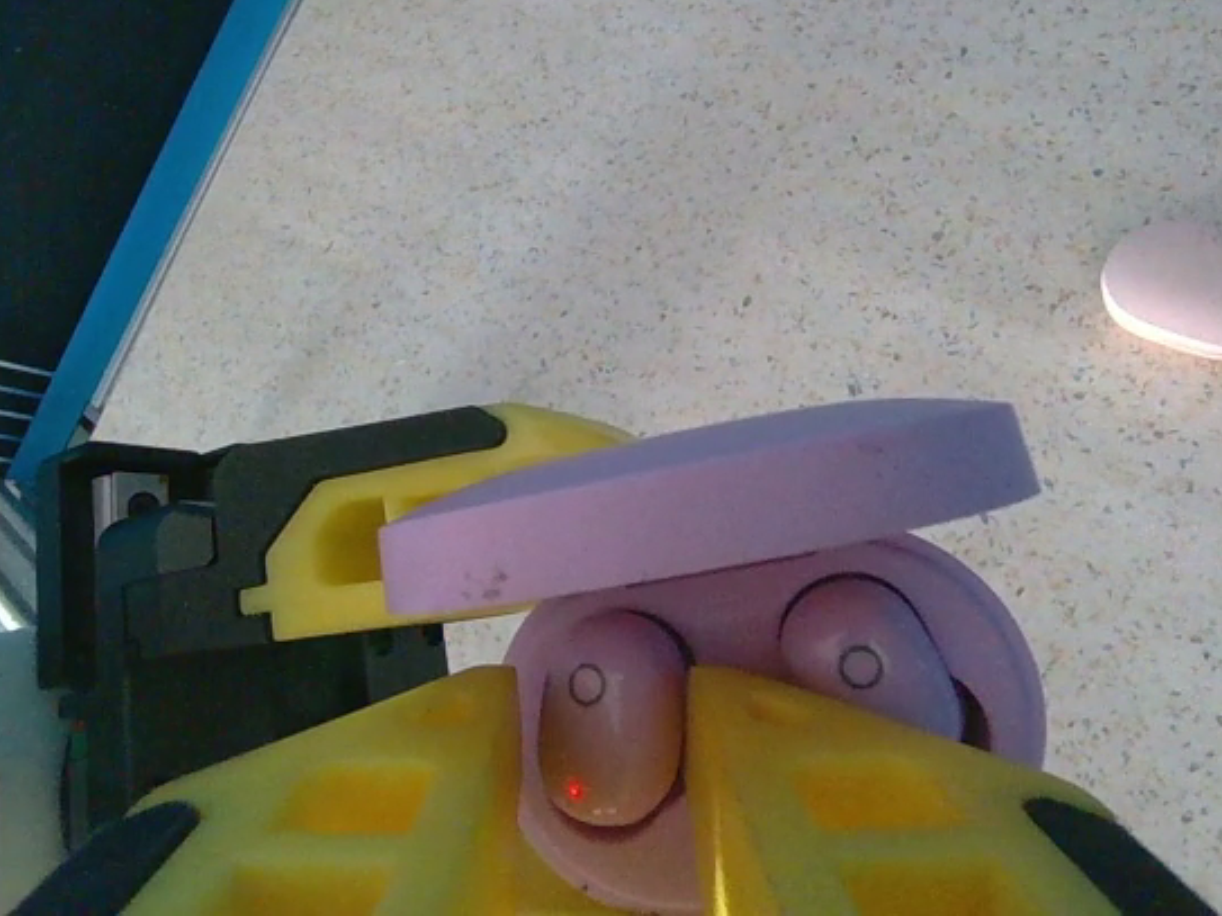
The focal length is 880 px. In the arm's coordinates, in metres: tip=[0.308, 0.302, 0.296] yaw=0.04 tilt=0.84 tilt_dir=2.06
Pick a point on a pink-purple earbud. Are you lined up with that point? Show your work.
Pink-purple earbud: pixel (592, 703)
Going straight down, the gripper lands at: (603, 712)
Gap right in the picture ≈ -0.001 m
Gap up in the picture ≈ 0.001 m
Picture right, in the arm's axes = (cos(yaw), sin(yaw)) = (cos(0.04), sin(0.04)) = (0.999, 0.040)
Picture up, in the arm's axes = (-sin(yaw), cos(yaw)) = (-0.040, 0.999)
Move = gap right × picture right + gap up × picture up = -0.001 × (0.999, 0.040) + 0.001 × (-0.040, 0.999) = (-0.001, 0.001) m
Target = tip + move = (0.308, 0.302) + (-0.001, 0.001) = (0.307, 0.303) m
Distance to move = √((-0.001)² + 0.001²) = 0.001 m
Lined up (within 0.02 m)? 0.001 < 0.02, so yes
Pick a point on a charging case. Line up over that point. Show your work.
Charging case: pixel (993, 680)
Going straight down, the gripper lands at: (603, 712)
Gap right in the picture ≈ 0.037 m
Gap up in the picture ≈ 0.004 m
Picture right, in the arm's axes = (cos(yaw), sin(yaw)) = (cos(0.04), sin(0.04)) = (0.999, 0.040)
Picture up, in the arm's axes = (-sin(yaw), cos(yaw)) = (-0.040, 0.999)
Move = gap right × picture right + gap up × picture up = 0.037 × (0.999, 0.040) + 0.004 × (-0.040, 0.999) = (0.037, 0.005) m
Target = tip + move = (0.308, 0.302) + (0.037, 0.005) = (0.345, 0.307) m
Distance to move = √(0.037² + 0.005²) = 0.037 m
Already lined up (within 0.02 m)? 0.037 ≥ 0.02, so no
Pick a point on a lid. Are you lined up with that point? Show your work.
Lid: pixel (712, 500)
Going straight down, the gripper lands at: (603, 712)
Gap right in the picture ≈ 0.023 m
Gap up in the picture ≈ 0.017 m
Picture right, in the arm's axes = (cos(yaw), sin(yaw)) = (cos(0.04), sin(0.04)) = (0.999, 0.040)
Picture up, in the arm's axes = (-sin(yaw), cos(yaw)) = (-0.040, 0.999)
Move = gap right × picture right + gap up × picture up = 0.023 × (0.999, 0.040) + 0.017 × (-0.040, 0.999) = (0.022, 0.018) m
Target = tip + move = (0.308, 0.302) + (0.022, 0.018) = (0.330, 0.320) m
Distance to move = √(0.022² + 0.018²) = 0.028 m
Lined up (within 0.02 m)? 0.028 ≥ 0.02, so no
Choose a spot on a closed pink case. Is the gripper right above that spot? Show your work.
Closed pink case: pixel (1202, 286)
Going straight down, the gripper lands at: (603, 712)
Gap right in the picture ≈ 0.105 m
Gap up in the picture ≈ 0.121 m
Picture right, in the arm's axes = (cos(yaw), sin(yaw)) = (cos(0.04), sin(0.04)) = (0.999, 0.040)
Picture up, in the arm's axes = (-sin(yaw), cos(yaw)) = (-0.040, 0.999)
Move = gap right × picture right + gap up × picture up = 0.105 × (0.999, 0.040) + 0.121 × (-0.040, 0.999) = (0.100, 0.125) m
Target = tip + move = (0.308, 0.302) + (0.100, 0.125) = (0.408, 0.427) m
Distance to move = √(0.100² + 0.125²) = 0.160 m
Lined up (within 0.02 m)? 0.160 ≥ 0.02, so no
